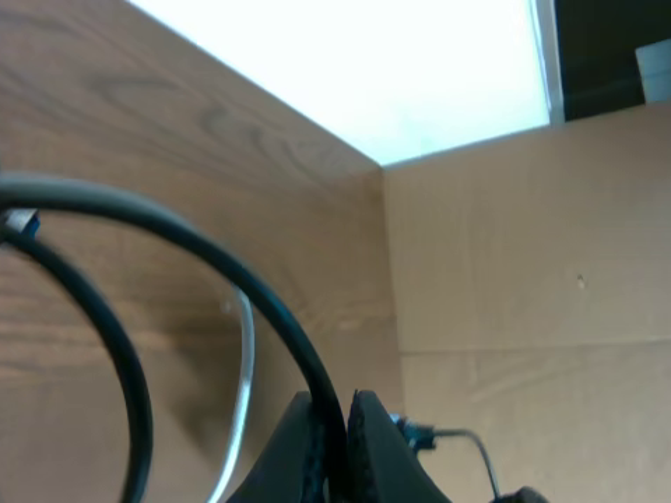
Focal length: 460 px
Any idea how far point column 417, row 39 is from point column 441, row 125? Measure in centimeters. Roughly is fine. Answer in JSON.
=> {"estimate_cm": 27}
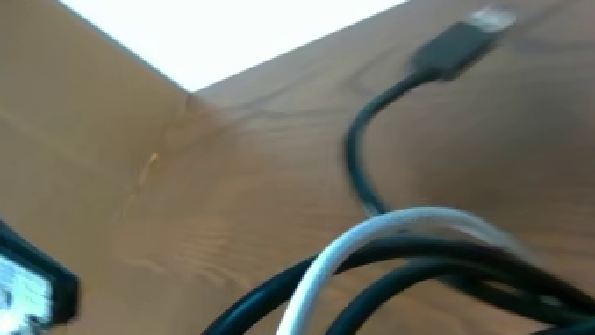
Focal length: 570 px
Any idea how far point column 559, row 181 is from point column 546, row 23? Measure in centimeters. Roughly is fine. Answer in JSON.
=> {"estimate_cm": 15}
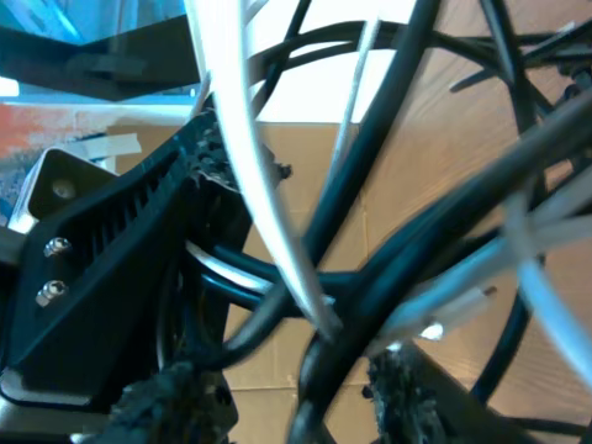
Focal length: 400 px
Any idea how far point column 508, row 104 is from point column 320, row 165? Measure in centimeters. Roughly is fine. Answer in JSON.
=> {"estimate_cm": 55}
